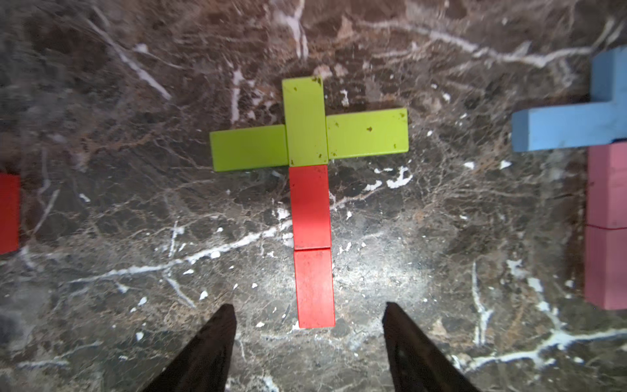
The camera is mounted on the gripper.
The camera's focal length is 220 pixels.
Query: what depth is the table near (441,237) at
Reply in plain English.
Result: Close to 0.183 m.
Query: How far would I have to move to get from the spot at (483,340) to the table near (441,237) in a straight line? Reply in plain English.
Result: Somewhere around 0.095 m.
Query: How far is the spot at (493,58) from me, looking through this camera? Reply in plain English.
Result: Depth: 0.170 m.
